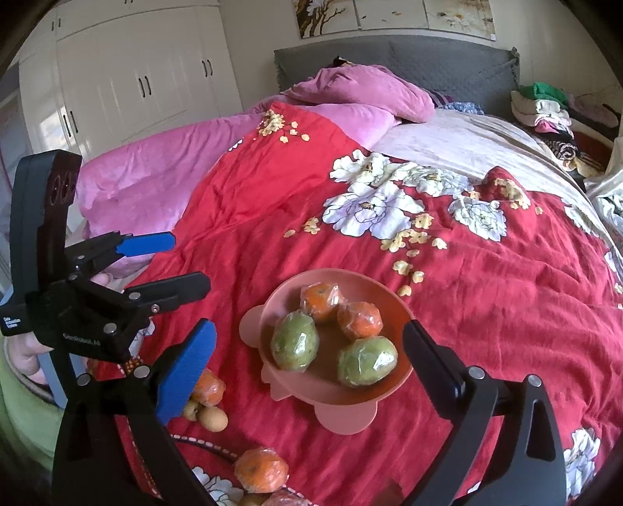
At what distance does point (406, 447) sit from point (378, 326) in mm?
110

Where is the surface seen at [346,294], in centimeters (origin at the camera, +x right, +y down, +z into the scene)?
(3.9, 3.9, 24.3)

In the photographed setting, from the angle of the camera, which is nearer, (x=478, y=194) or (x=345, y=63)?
(x=478, y=194)

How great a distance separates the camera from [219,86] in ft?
6.66

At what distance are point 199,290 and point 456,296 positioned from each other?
236 millimetres

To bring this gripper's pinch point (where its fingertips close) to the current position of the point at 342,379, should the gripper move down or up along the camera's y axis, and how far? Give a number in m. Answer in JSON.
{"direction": "down", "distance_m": 0.061}

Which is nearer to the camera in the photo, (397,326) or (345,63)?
(397,326)

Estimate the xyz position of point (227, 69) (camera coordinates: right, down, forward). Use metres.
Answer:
(-0.928, -2.160, 2.002)

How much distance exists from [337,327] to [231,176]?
0.30m

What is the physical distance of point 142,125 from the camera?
5.016 feet

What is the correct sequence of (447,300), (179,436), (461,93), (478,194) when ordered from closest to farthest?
(179,436)
(447,300)
(478,194)
(461,93)

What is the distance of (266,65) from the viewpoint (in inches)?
73.09

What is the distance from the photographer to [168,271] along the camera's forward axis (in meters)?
0.35

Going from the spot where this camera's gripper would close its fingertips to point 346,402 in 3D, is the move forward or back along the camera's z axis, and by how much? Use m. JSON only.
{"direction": "forward", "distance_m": 0.031}

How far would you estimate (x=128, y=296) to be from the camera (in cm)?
9.7

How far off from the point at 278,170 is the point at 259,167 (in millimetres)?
36

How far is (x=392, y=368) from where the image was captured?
6.60 inches

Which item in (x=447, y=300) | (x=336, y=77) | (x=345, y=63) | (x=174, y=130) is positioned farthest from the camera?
(x=345, y=63)

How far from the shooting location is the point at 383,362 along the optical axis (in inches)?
6.47

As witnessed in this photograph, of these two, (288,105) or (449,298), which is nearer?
(449,298)

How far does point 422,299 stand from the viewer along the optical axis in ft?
0.74

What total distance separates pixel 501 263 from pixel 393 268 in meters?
0.14

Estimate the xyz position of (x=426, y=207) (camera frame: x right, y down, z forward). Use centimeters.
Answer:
(18.9, -7.9, 34.4)

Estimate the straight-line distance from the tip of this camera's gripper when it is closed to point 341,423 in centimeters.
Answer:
9.4

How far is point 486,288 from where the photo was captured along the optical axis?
8.21 inches

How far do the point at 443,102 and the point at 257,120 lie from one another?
1.44 m

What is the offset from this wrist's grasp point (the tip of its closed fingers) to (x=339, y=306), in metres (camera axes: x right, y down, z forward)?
(0.028, 0.011, 0.096)
